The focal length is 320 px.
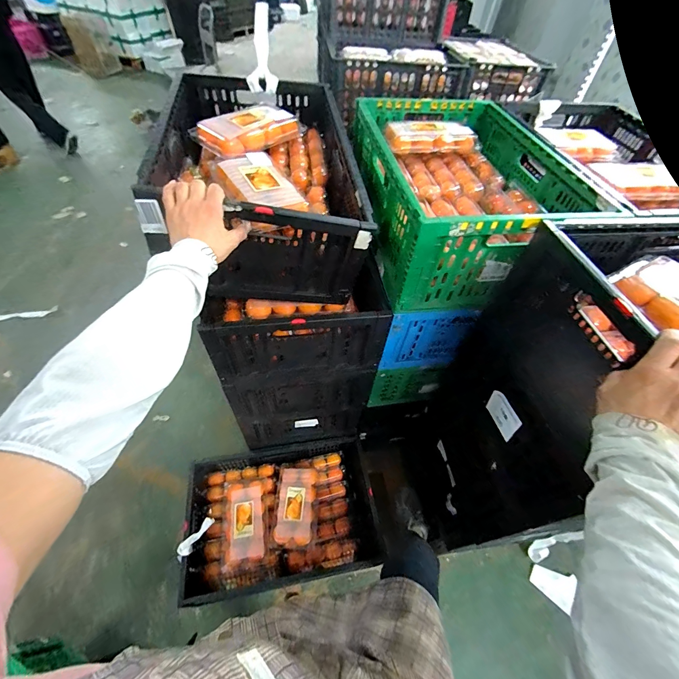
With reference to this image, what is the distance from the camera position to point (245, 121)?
2.328ft

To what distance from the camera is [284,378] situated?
79.6 cm

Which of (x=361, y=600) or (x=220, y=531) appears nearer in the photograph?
(x=361, y=600)

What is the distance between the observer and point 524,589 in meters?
1.022

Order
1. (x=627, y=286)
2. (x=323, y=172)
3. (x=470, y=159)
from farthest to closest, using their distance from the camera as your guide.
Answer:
(x=470, y=159), (x=323, y=172), (x=627, y=286)

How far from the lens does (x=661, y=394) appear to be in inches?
13.09

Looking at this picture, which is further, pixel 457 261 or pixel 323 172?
pixel 323 172

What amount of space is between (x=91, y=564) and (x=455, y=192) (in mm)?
1661

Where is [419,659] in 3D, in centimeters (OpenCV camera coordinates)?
(12.1, 48.3, 48.6)

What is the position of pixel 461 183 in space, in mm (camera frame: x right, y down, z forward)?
(302, -384, 794)

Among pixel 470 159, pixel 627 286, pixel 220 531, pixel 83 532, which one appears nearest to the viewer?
pixel 627 286

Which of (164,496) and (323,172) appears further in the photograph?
(164,496)

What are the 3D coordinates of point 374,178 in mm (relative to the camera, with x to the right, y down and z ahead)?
(79, -364, 729)

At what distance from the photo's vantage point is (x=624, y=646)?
0.721ft

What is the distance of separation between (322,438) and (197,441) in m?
0.713

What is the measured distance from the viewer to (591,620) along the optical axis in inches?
9.66

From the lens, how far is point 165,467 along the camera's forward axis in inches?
54.00

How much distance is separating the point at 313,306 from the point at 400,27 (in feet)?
3.827

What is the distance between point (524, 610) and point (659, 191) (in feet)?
3.870

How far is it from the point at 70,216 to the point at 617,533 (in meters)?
3.005

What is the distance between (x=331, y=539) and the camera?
0.973 m

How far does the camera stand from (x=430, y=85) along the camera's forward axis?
3.396 feet

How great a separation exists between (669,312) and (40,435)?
76.2 centimetres
